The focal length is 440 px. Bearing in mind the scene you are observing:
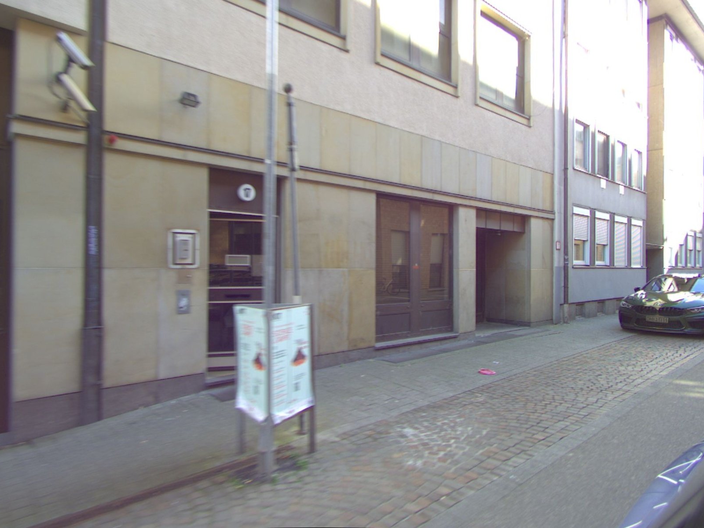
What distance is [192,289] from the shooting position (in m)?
5.31

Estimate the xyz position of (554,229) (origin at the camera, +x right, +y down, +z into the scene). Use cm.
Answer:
(527, -88, 1183)

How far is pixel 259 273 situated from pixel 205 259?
99cm

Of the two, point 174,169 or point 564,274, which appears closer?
point 174,169

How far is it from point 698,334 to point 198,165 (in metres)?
11.4

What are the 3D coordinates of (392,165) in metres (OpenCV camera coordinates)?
(0.69, -1.66, 7.69)

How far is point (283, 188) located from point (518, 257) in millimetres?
7359

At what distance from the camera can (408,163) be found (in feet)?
26.2

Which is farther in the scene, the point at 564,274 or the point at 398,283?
the point at 564,274

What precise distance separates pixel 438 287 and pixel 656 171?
14.7m

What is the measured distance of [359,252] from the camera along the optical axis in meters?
7.22

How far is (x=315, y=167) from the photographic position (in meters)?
6.48

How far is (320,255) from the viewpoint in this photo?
21.9ft

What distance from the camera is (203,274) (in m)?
5.96

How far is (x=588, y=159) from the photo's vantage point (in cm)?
1355

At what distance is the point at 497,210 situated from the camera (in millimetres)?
10299

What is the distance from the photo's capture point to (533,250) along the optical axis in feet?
36.6

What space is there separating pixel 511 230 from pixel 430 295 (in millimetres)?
3710

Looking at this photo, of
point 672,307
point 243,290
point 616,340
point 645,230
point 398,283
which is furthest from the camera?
point 645,230

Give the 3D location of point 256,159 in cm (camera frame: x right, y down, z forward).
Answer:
(-131, -138, 589)

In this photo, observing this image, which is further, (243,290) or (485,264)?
(485,264)

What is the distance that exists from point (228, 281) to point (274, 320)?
0.86m

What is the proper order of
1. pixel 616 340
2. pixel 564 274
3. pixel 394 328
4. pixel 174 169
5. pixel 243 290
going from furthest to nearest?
pixel 564 274 → pixel 616 340 → pixel 394 328 → pixel 243 290 → pixel 174 169
